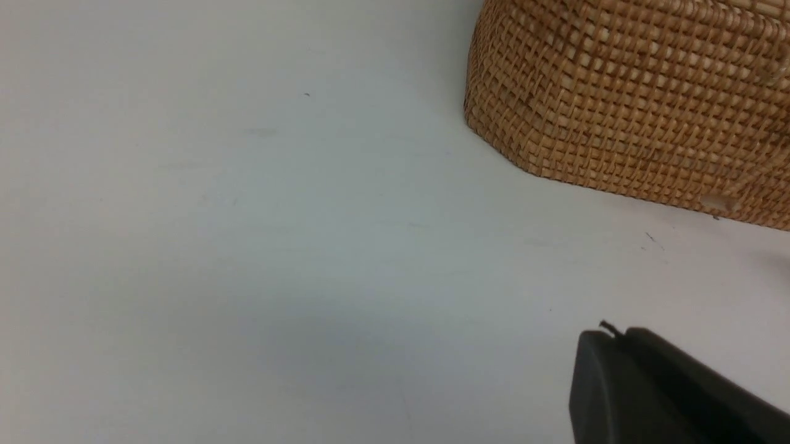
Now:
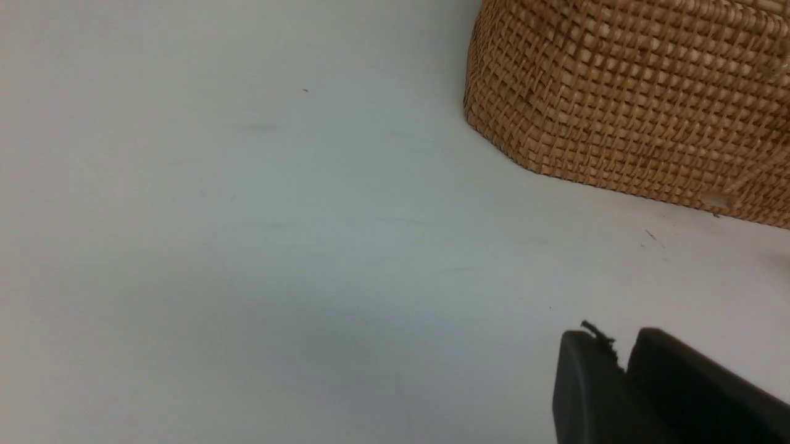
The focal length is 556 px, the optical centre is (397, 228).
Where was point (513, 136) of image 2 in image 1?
[513, 139]
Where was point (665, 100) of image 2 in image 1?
[664, 103]
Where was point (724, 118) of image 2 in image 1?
[723, 121]
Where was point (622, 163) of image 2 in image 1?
[622, 165]
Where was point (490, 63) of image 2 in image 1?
[490, 67]
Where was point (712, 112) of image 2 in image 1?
[711, 115]
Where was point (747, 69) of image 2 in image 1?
[745, 72]
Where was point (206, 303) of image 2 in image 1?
[209, 307]
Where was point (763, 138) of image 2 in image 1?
[762, 141]
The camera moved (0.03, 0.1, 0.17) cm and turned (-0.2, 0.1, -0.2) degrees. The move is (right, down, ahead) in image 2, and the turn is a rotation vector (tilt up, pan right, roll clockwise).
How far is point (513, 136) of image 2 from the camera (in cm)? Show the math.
In image 1: (513, 139)
Lens distortion: small
Without the rotation = (513, 139) rotated by (0.2, -0.1, 0.2) degrees = (512, 137)
Parallax in x = 512 − 513 = -1 px, too small to triangulate
Estimated depth ≈ 33.3 cm
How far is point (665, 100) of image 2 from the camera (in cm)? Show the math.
In image 1: (664, 103)
Lens distortion: small
Without the rotation = (664, 103) rotated by (0.2, -0.1, 0.2) degrees = (663, 102)
Parallax in x = 663 − 665 = -2 px, too small to triangulate
Estimated depth ≈ 29.8 cm
